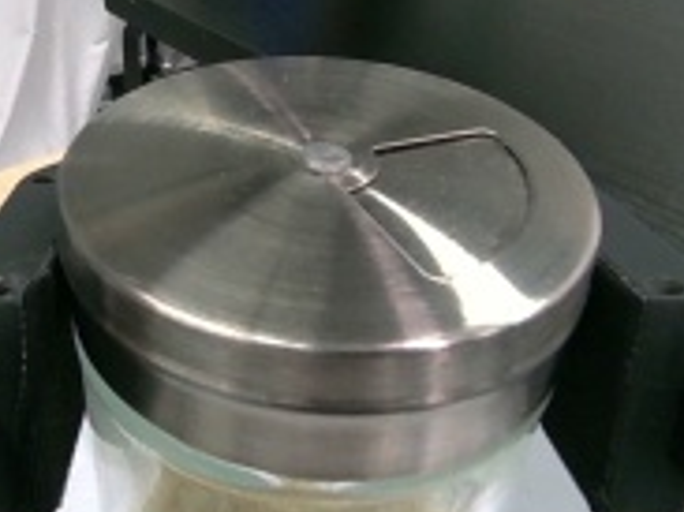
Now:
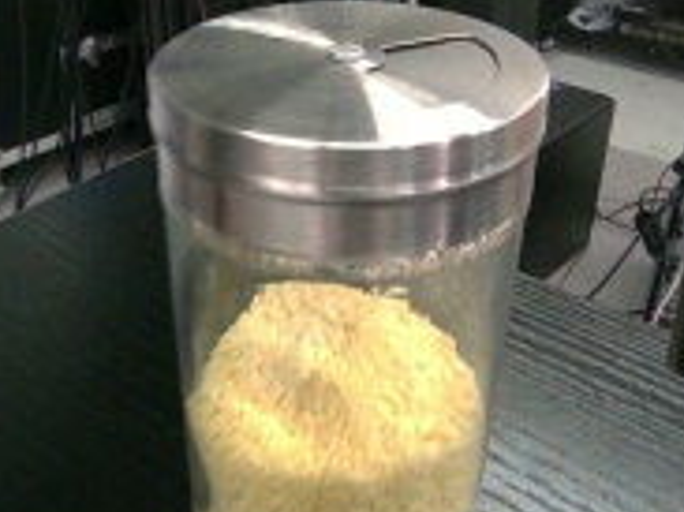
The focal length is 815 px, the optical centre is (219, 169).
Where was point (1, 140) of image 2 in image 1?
[181, 44]
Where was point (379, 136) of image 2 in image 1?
moved
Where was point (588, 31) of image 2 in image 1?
out of view
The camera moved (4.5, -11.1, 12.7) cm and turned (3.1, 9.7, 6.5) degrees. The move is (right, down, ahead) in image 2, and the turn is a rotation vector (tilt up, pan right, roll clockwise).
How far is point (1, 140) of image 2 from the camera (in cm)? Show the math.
Match in image 1: (181, 44)
Lens distortion: small
Corrected for the turn = (181, 44) rotated by (-3.1, -9.7, -6.5) degrees = (29, 99)
Parallax in y = 99 - 140 = -41 px
Pixels from centre = 99 - 169 = -70 px
Depth = (focal length * move down - pixels from centre * move ahead) / parallax = (815 * (-11.1) - (-70) * 12.7) / (-41) = (-9046.5 - (-889)) / (-41) = -8157.5 / (-41) = 199.0 cm
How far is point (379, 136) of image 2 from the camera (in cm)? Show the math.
Match in image 1: it moved, so can't triangulate
Depth by eye ~ 8.5 cm
